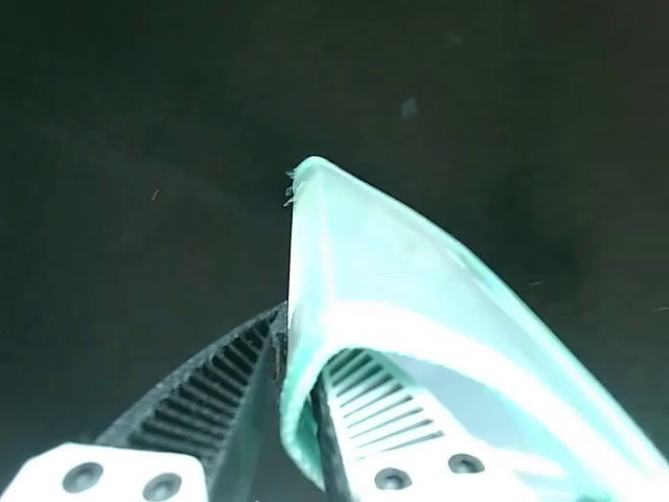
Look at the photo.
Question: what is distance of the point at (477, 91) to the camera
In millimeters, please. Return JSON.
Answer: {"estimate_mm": 303}

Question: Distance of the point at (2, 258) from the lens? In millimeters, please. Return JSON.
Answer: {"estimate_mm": 271}

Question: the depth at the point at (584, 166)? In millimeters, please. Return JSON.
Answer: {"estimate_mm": 308}

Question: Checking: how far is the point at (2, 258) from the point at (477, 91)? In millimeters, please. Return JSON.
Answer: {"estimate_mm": 302}

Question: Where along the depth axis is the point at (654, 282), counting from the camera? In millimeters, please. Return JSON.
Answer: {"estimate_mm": 309}

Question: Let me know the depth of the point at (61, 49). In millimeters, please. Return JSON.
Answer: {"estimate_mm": 279}

